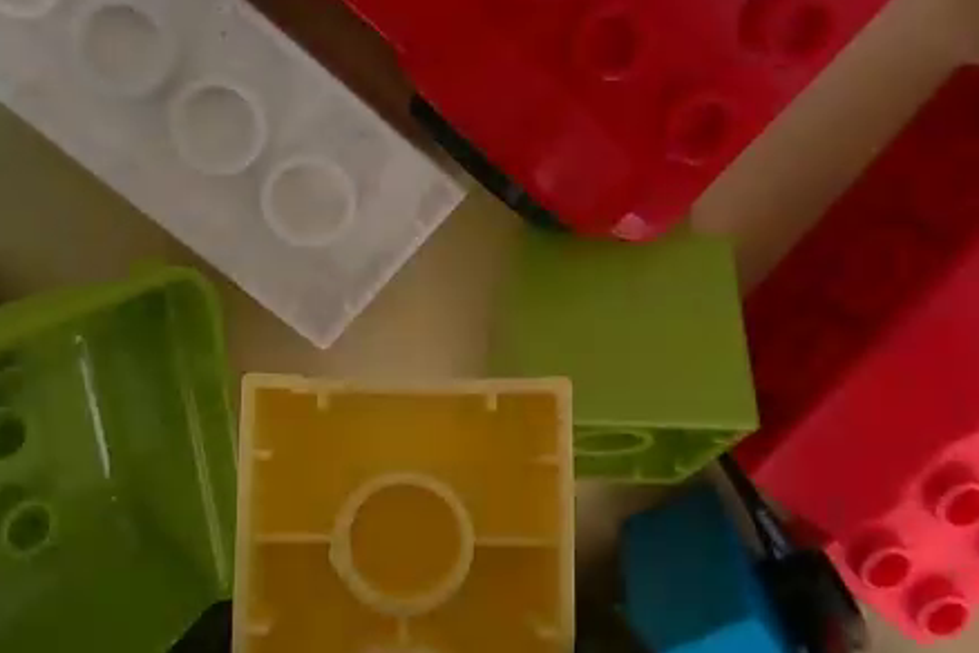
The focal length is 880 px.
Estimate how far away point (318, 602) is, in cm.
8.2
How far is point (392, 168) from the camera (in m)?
0.124
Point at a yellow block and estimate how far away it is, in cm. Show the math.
Pixel: (403, 616)
Edge pixels: (238, 614), (573, 614)
Apparent size = 573 − 238 = 335 px
Real size ≈ 3.1 cm
Depth = focal length × real size ÷ apparent size = 880 × 3.1 ÷ 335 = 8.1 cm
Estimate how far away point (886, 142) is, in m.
0.134
